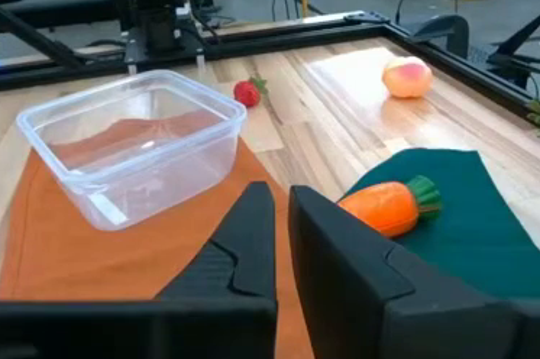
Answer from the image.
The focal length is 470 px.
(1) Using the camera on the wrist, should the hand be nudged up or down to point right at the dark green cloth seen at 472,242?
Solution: Down.
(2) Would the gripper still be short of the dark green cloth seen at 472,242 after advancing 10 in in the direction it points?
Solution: no
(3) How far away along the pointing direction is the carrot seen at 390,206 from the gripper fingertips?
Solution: It's 7.6 in.
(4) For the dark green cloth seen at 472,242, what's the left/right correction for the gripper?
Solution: Approximately 6.4 in to the right.
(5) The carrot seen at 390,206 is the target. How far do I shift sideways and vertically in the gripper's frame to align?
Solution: It's 4.1 in to the right and 4.5 in down in the gripper's frame.
